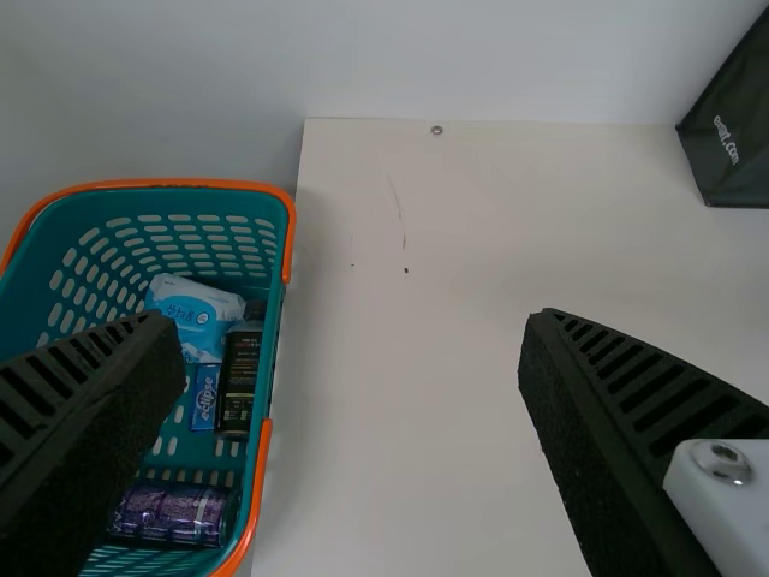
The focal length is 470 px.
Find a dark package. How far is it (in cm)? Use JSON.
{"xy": [725, 131], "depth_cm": 52.5}
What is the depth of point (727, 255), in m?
0.512
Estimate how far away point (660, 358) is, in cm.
8.8
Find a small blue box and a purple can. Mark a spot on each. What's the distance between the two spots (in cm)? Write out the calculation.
Small blue box: at (207, 378), depth ≈ 56.2 cm
Purple can: at (188, 513), depth ≈ 46.2 cm
Offset in the image plane ≈ 11.7 cm
Depth offset = 56.2 − 46.2 = 10.0 cm
Total distance = √(offset in the image plane² + depth offset²) = √(11.7² + 10.0²) = 15.4 cm
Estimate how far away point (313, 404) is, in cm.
43.4
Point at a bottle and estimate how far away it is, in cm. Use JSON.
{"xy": [236, 391], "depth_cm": 51.5}
